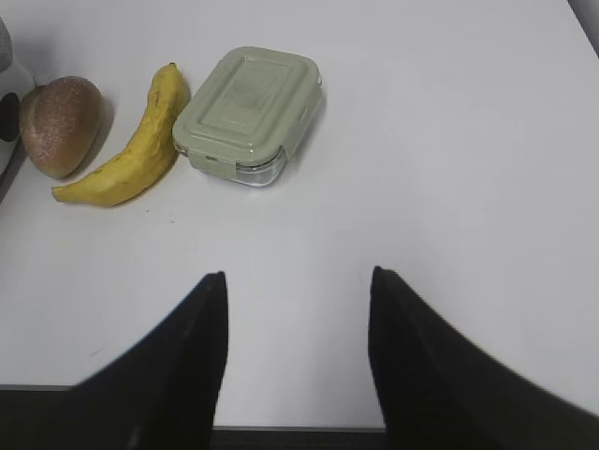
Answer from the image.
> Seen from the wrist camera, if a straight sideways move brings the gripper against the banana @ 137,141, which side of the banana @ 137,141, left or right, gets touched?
right
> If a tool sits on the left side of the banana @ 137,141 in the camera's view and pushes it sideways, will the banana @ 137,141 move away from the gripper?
no
